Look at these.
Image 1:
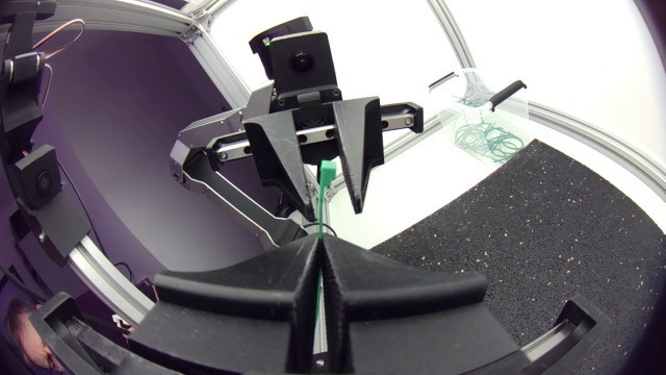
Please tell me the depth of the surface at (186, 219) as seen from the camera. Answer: about 1499 mm
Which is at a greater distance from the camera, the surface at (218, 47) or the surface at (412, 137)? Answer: the surface at (412, 137)
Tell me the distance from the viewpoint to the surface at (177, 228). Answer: about 1371 mm
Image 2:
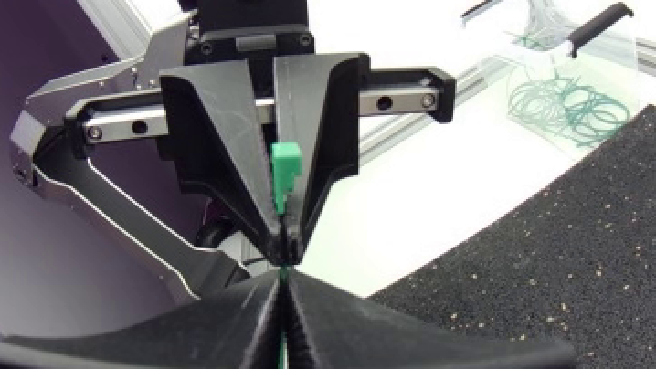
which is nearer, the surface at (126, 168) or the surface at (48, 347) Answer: the surface at (48, 347)
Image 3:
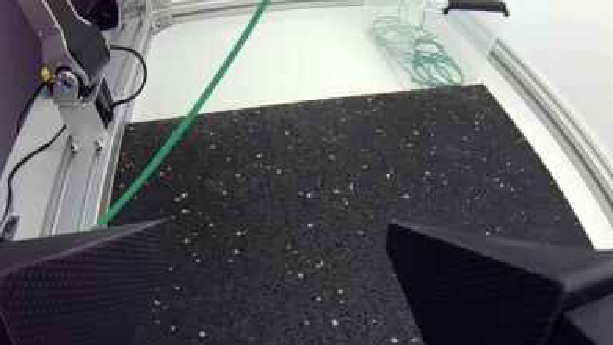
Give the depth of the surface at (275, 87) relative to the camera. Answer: about 556 mm
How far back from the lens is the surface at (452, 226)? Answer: about 381 mm
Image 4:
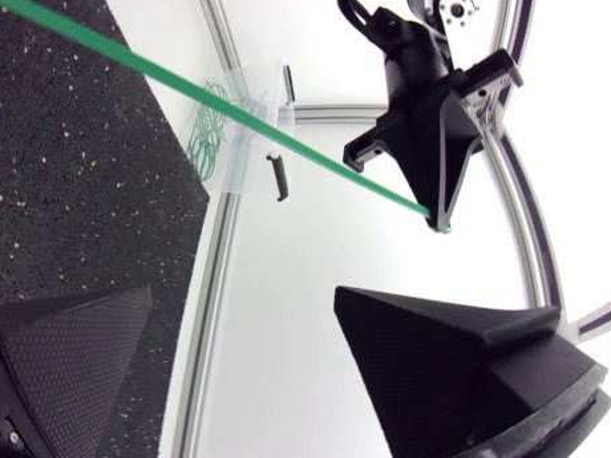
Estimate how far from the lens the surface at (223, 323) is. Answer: about 599 mm
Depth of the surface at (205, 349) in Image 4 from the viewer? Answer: about 530 mm
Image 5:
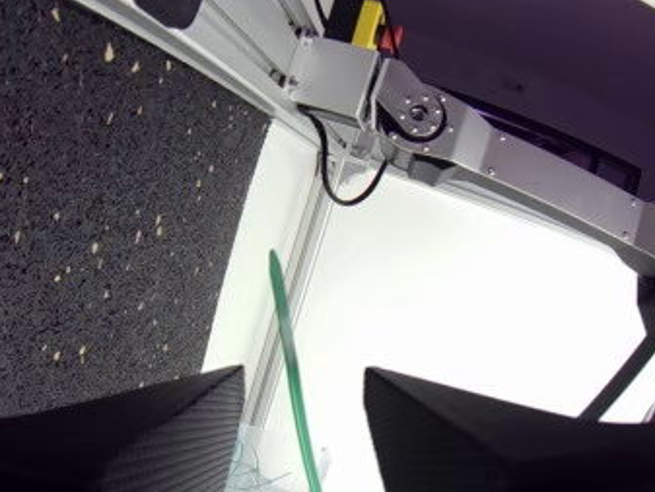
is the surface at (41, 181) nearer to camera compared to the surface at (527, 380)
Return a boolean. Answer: true
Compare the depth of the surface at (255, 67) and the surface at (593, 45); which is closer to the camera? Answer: the surface at (255, 67)
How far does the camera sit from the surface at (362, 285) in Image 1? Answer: about 45 mm
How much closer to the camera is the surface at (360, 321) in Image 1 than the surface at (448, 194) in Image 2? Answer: 564 mm
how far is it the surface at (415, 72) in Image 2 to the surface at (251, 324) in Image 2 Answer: about 142 mm
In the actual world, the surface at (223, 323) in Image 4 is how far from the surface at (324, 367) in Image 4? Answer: about 229 mm
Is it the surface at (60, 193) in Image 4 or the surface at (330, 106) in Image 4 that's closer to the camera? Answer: the surface at (60, 193) in Image 4
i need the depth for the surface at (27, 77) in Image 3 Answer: about 1513 mm
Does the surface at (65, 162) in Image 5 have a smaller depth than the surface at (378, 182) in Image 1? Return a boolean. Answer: true
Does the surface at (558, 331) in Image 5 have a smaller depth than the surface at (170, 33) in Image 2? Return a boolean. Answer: false
